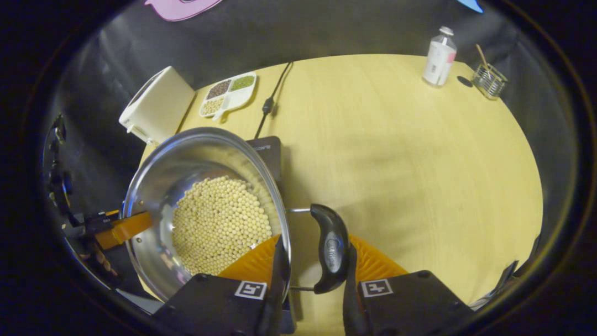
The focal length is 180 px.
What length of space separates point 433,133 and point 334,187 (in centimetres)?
22.4

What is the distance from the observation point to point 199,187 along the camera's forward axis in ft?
0.779

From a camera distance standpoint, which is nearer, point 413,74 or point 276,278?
point 276,278

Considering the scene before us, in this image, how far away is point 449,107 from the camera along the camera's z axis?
26.6 centimetres

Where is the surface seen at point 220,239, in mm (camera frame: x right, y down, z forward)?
(-104, 107, 201)

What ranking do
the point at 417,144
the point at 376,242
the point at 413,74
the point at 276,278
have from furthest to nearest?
the point at 413,74, the point at 417,144, the point at 376,242, the point at 276,278

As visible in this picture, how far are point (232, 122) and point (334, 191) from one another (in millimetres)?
277

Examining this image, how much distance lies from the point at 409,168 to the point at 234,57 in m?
0.521

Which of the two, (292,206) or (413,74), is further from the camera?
(413,74)

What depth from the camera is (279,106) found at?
35.9cm

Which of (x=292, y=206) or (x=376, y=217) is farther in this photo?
(x=292, y=206)

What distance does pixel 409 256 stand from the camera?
0.622 feet

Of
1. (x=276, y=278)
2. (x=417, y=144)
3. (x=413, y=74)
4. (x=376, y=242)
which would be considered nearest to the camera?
(x=276, y=278)

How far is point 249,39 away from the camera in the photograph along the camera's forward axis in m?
0.334

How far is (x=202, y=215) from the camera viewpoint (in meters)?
0.220

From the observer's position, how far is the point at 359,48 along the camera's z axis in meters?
0.376

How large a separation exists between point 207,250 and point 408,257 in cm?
28.5

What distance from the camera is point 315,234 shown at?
0.239 meters

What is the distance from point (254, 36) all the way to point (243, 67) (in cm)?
12.0

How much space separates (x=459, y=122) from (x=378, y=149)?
0.219 metres

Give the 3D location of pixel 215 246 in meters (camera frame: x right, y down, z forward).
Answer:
(-0.112, 0.118, 0.197)

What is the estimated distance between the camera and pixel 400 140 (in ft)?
0.875

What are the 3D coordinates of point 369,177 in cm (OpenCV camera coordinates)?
(10.9, 1.6, 25.6)
